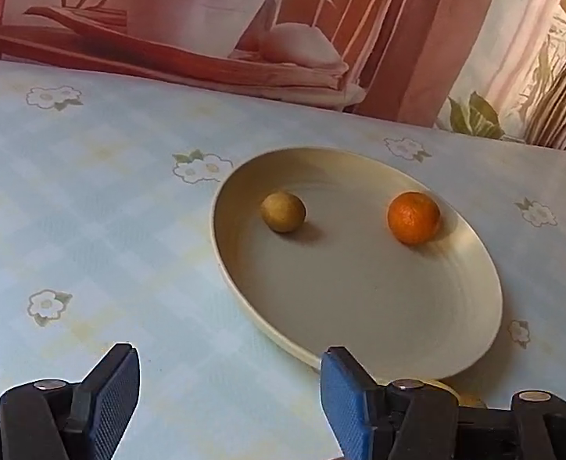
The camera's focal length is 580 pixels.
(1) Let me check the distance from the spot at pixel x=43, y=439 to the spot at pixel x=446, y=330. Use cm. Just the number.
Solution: 31.7
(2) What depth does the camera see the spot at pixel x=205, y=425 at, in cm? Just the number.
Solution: 27.7
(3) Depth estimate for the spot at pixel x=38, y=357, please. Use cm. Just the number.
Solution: 27.4
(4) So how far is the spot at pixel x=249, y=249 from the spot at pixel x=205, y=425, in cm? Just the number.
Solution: 12.1
